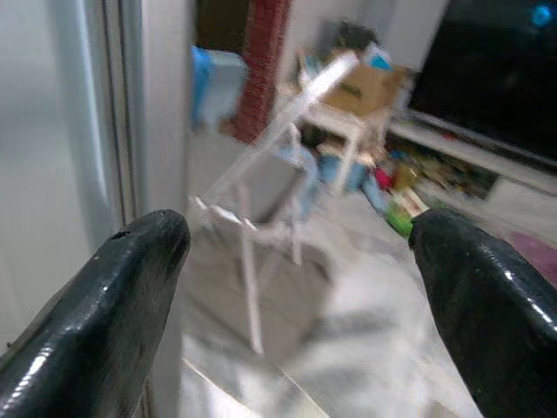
Point (412,370) has a depth from the camera of 39.5 inches.
The image puts point (350,404) at a depth of 35.4 inches.
Measured point to point, point (168,235) and point (350,404) are 38.4 inches apart.
Measured in 3D, the distance from point (173,275) to point (118,324) is 1.3 inches.
Point (492,245) is at a depth of 2.9 inches.
The image puts point (168,235) at a depth of 3.4 inches.
Measured from the camera, point (173,275) is 3.7 inches away.
The estimated depth of point (118,324) from the camera is 2.5 inches.
